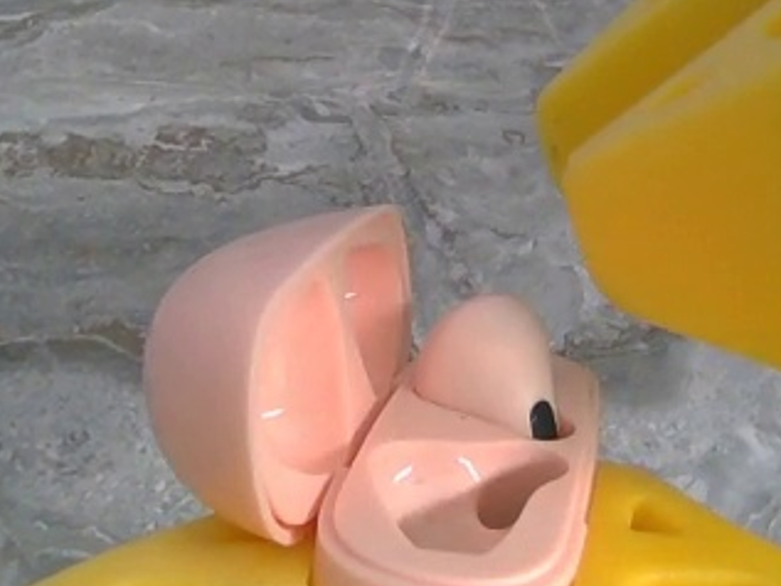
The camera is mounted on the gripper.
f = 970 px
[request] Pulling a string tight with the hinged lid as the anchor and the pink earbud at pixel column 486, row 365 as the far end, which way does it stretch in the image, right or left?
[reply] right
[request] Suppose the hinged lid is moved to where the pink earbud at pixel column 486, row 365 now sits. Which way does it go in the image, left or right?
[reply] right
